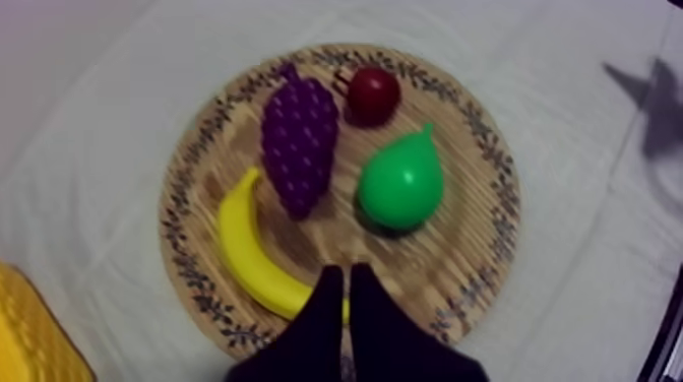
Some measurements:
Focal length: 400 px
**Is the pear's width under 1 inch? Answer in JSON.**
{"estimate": false}

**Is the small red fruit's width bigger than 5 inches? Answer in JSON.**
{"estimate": false}

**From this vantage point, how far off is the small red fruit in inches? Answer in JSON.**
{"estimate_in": 13.2}

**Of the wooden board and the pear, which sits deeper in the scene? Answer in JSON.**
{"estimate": "wooden board"}

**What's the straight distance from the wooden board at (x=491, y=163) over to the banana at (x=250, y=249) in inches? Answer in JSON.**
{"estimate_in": 8.9}

